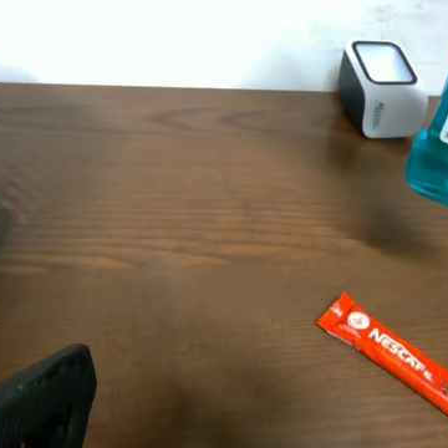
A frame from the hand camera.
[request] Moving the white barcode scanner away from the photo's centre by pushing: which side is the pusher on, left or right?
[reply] Left
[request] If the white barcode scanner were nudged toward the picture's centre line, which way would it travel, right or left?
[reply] Left
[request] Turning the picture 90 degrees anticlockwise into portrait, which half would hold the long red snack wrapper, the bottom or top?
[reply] Top
